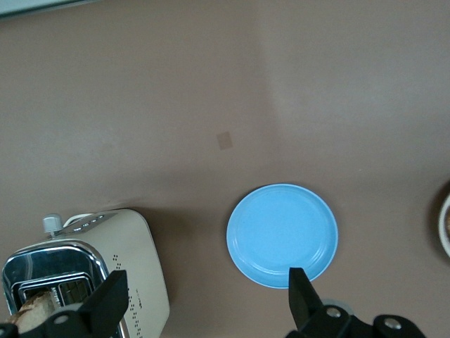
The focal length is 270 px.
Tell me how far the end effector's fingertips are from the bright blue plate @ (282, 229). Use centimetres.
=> Approximately 35.9 cm
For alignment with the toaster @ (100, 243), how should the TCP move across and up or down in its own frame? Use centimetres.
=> Left by 16.5 cm, then down by 5.5 cm
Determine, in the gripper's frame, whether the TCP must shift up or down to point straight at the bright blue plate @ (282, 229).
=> Down
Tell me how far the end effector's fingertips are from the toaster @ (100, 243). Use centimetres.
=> Approximately 27.0 cm
